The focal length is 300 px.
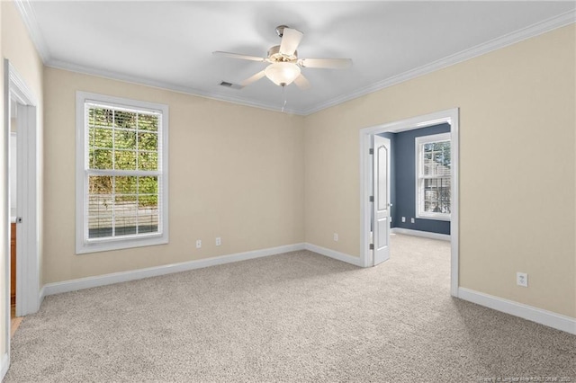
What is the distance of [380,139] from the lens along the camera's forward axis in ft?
15.3

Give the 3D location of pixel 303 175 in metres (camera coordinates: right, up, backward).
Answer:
(0.29, 0.29, -5.60)

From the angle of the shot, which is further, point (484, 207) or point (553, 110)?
point (484, 207)

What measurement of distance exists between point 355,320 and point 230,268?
219 cm

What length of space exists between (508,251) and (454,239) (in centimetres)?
51

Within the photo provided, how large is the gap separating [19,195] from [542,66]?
485 cm

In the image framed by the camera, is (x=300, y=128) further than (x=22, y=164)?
Yes

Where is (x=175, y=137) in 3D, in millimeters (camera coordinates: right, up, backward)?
(-1554, 755, -4188)

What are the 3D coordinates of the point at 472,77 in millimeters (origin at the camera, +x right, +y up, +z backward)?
(1919, 1181, -3133)

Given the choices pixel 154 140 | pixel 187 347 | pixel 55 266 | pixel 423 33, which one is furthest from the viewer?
pixel 154 140

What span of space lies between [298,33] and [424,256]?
4.31 metres

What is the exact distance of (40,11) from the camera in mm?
2432

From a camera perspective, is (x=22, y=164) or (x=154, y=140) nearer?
(x=22, y=164)

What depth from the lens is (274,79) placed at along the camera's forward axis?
275 centimetres

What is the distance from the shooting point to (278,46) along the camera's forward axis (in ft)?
8.66

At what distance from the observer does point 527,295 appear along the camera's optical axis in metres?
2.75

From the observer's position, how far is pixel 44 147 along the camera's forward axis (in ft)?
10.9

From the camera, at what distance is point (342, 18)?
8.28 ft

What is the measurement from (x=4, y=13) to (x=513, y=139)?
4.17 meters

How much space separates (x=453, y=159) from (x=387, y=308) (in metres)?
1.76

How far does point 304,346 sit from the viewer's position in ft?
7.53

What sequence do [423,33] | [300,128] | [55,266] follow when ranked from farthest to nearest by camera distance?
[300,128] → [55,266] → [423,33]

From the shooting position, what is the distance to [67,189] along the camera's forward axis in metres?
3.46
